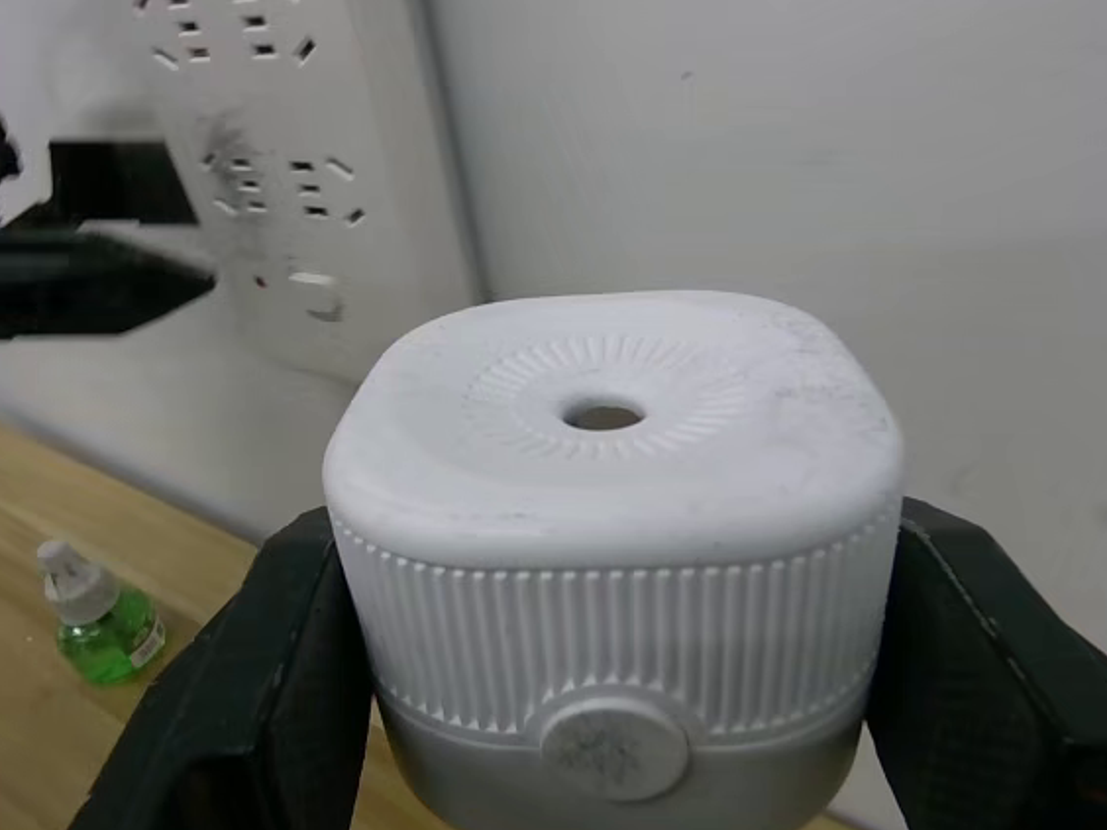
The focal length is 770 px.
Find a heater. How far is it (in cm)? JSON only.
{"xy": [611, 532], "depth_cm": 6.1}
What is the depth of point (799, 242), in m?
0.19
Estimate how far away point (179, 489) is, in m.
0.49
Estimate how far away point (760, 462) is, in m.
0.07
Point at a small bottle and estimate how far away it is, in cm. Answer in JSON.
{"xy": [89, 611], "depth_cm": 35.6}
